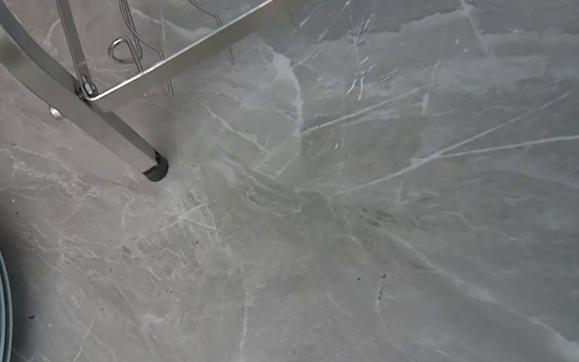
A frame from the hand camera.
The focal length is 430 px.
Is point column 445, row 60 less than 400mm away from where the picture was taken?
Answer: Yes.
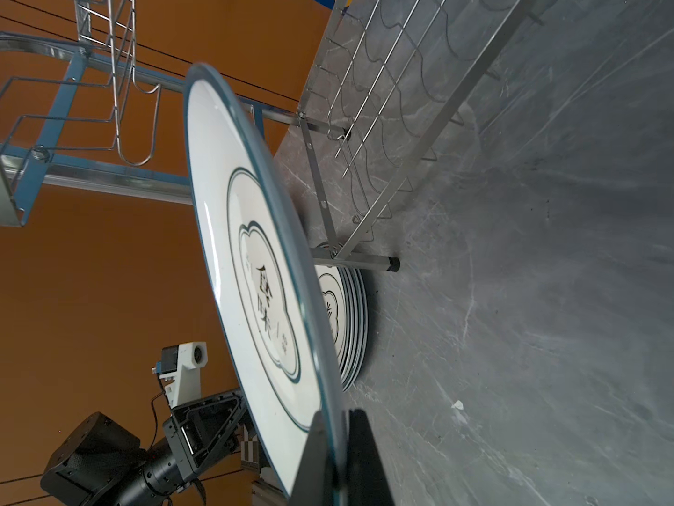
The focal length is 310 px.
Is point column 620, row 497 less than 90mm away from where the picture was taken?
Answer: No.
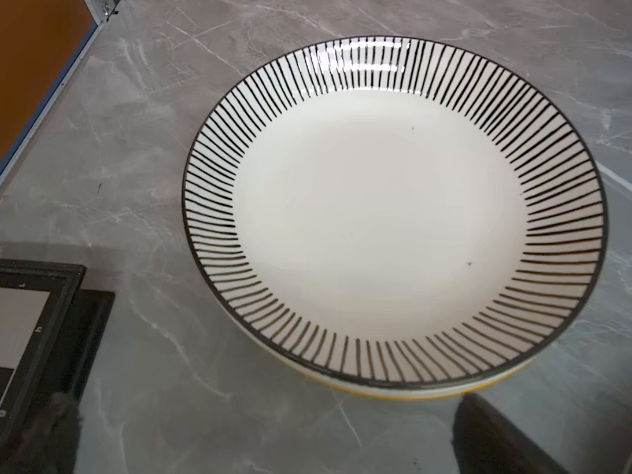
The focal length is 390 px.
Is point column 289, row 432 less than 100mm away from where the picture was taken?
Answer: No.
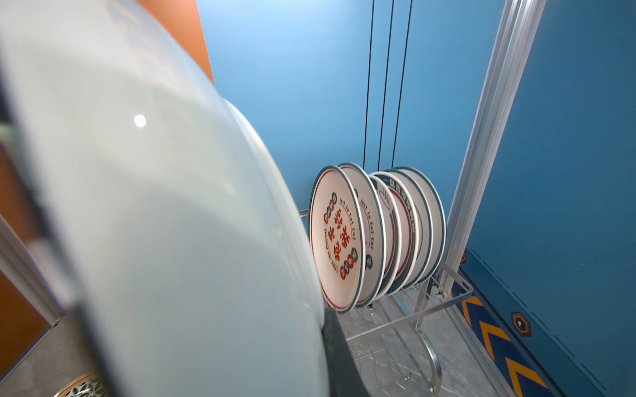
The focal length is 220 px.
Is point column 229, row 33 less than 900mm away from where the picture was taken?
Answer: Yes.
